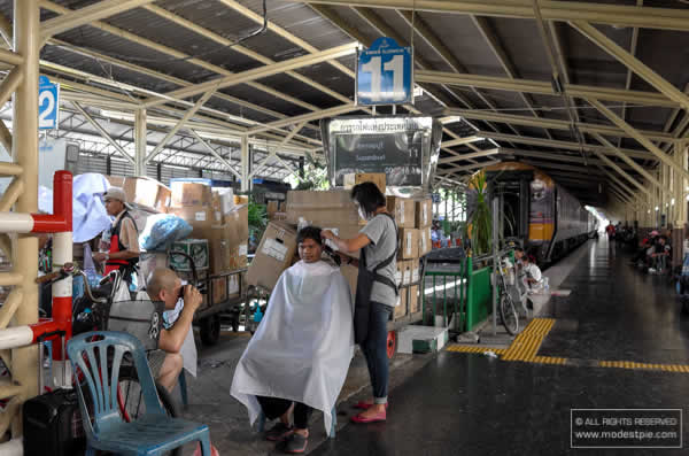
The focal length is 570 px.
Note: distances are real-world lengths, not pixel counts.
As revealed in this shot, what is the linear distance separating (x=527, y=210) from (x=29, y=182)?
572 inches

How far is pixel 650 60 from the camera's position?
28.0 ft

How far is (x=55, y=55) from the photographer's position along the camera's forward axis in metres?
10.4

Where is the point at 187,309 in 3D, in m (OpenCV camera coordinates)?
(-0.76, 0.39, 2.77)

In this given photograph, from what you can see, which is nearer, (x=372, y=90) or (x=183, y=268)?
(x=183, y=268)

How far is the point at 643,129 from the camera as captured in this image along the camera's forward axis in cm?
1361

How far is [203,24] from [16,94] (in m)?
7.44

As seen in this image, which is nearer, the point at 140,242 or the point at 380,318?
the point at 380,318

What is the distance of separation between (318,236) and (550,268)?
565 inches

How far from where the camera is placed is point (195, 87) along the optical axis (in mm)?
12617

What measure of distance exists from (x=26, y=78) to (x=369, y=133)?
16.2 ft

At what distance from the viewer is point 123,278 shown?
487 centimetres

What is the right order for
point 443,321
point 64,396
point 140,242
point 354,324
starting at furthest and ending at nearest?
point 443,321
point 140,242
point 354,324
point 64,396

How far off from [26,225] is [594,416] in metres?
3.74

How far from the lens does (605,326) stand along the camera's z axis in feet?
24.7

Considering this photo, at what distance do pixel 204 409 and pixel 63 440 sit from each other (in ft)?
6.31

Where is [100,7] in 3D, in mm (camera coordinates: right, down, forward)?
(-3262, -2947, 7684)

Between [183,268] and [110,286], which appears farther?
[183,268]

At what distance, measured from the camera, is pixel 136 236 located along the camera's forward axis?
16.3ft

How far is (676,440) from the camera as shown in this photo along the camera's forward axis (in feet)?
11.9

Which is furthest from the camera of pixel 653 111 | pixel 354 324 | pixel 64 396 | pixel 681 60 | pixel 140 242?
pixel 653 111

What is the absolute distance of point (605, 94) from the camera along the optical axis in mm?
9516

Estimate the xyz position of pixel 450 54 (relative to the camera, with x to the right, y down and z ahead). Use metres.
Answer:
(1.89, -3.09, 10.25)
